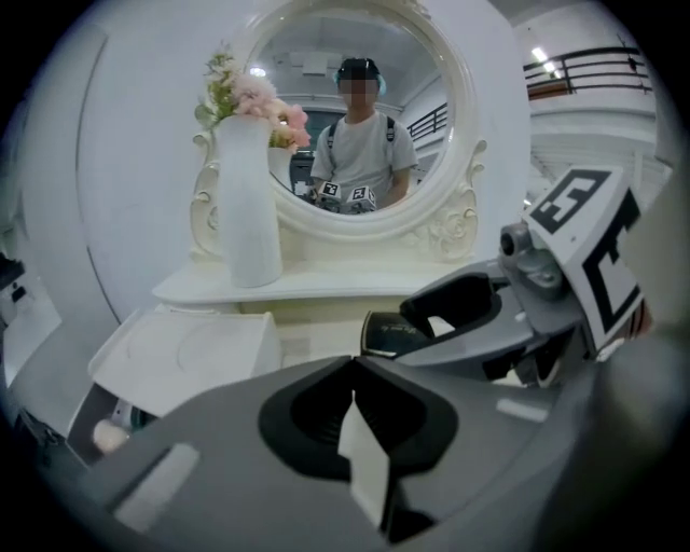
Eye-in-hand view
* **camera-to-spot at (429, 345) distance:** 4 in
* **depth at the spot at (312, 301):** 14 in
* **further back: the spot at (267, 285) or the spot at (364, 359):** the spot at (267, 285)
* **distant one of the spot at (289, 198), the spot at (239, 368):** the spot at (289, 198)
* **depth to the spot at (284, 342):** 10 in
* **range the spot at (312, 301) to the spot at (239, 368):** 9 in
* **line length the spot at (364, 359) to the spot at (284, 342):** 8 in
